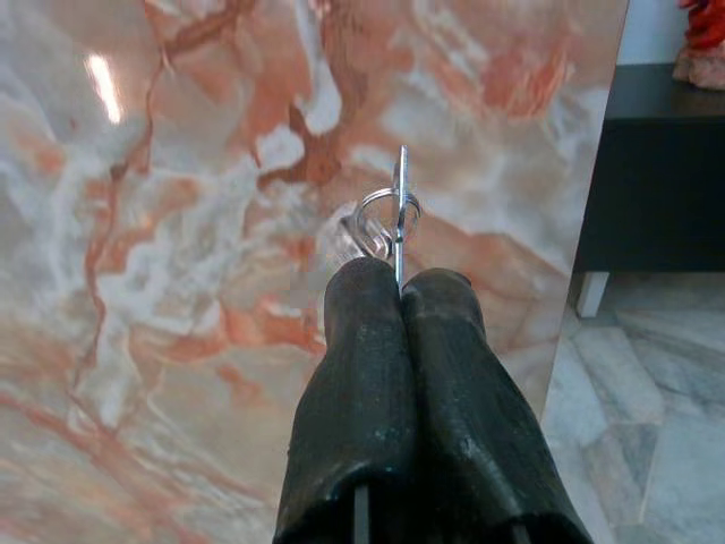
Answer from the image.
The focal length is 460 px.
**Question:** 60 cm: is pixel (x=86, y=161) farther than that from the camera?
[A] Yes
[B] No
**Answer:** [B] No

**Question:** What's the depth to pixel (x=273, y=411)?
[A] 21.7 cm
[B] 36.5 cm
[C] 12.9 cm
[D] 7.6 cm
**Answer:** [B] 36.5 cm

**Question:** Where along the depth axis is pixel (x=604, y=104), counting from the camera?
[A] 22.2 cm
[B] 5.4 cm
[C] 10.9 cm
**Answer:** [A] 22.2 cm

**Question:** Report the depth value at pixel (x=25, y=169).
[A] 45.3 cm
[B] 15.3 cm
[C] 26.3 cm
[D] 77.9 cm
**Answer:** [C] 26.3 cm

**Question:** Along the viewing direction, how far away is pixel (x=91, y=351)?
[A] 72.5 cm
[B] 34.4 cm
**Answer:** [B] 34.4 cm

